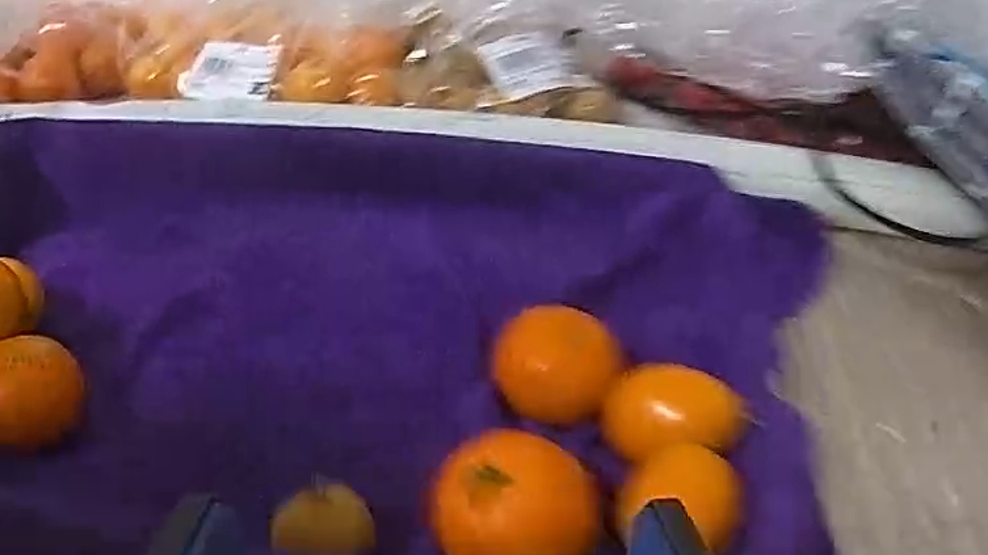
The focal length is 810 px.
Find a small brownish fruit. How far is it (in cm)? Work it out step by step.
Location: (324, 524)
Edges: (269, 521), (373, 521)
Span in pixels = 373 - 269 = 104 px
Physical span: about 2.8 cm
Depth = focal length * physical span / span in pixels = 810 * 2.8 / 104 = 21.8 cm
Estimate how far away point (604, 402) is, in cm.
24.2
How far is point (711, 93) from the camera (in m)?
0.407
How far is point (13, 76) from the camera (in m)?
0.406
